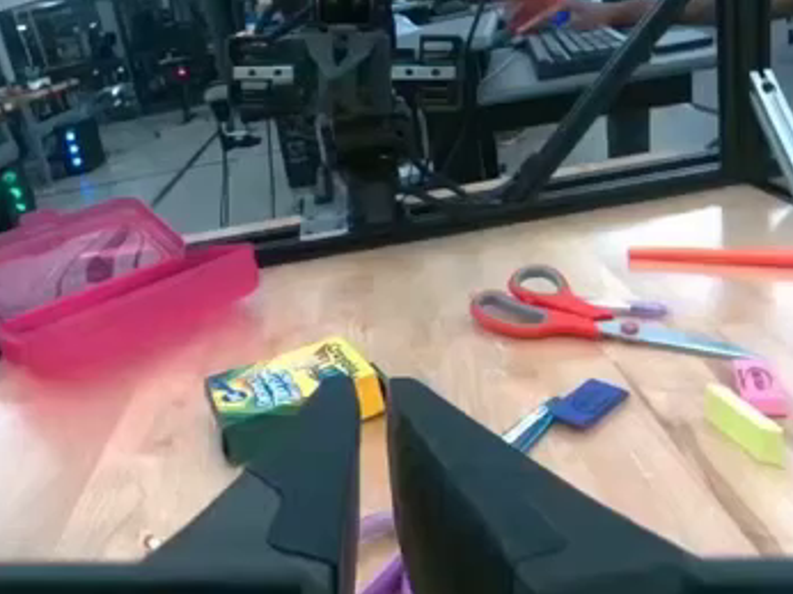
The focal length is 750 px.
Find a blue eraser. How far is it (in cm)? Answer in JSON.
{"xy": [587, 404], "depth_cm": 39.8}
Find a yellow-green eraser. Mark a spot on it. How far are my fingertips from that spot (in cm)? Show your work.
Where the fingertips would meet: at (374, 414), depth ≈ 11.0 cm
Yellow-green eraser: at (741, 423), depth ≈ 34.7 cm
Ahead = object depth - fingertip depth = 34.7 - 11.0 = 23.7 cm
Right of the fingertips ≈ 19.5 cm
Down from the fingertips ≈ 4.6 cm
Total distance = √(ahead² + right² + down²) = √(23.7² + 19.5² + 4.6²) = 31.0 cm
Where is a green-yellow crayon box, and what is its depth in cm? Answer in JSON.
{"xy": [257, 393], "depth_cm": 44.4}
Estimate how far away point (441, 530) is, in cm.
7.8
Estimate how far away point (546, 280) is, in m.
0.58
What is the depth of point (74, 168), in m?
4.71
